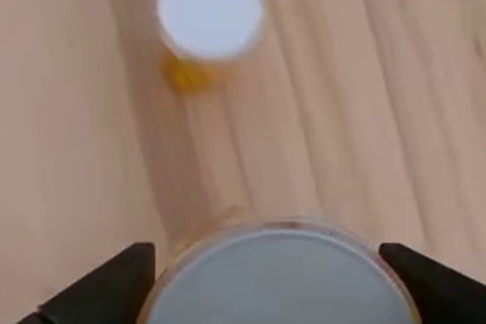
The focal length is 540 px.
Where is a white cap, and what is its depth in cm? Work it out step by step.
Position in the image: (210, 5)
Edges: (157, 8), (263, 8)
Size in pixels = 263 - 157 = 106 px
Real size ≈ 4.6 cm
Depth = focal length * real size / size in pixels = 540 * 4.6 / 106 = 23.4 cm
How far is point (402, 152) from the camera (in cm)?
31.4
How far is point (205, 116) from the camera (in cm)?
29.3
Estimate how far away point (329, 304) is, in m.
0.08
